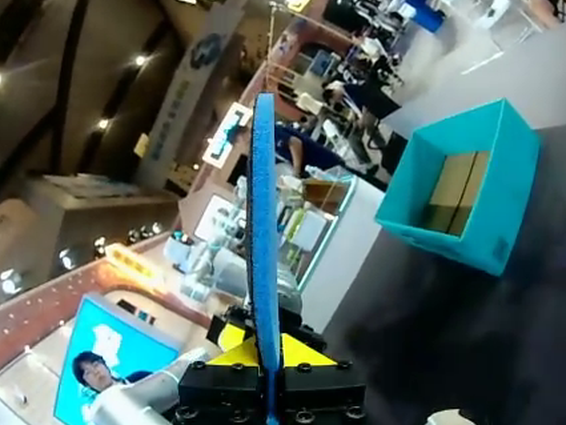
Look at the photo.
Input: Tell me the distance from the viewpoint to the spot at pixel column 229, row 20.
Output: approx. 5.29 m
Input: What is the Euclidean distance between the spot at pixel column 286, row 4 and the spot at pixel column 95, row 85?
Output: approx. 4.38 m
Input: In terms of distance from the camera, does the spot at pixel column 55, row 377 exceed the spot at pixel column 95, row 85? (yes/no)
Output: no
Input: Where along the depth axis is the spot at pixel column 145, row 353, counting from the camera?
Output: approx. 1.29 m
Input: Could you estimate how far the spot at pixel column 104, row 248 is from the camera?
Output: approx. 4.74 m
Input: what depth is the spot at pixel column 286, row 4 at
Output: approx. 4.83 m
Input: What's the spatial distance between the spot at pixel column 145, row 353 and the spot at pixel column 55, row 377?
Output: approx. 1.96 m
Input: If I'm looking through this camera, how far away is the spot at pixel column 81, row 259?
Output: approx. 4.31 m
